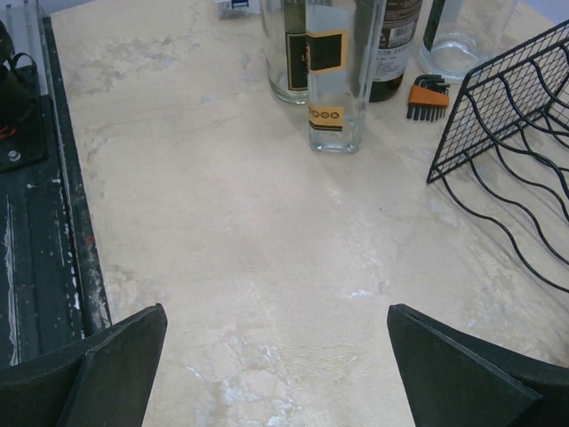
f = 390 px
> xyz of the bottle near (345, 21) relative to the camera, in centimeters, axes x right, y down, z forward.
(5.3, -16.6, 32.4)
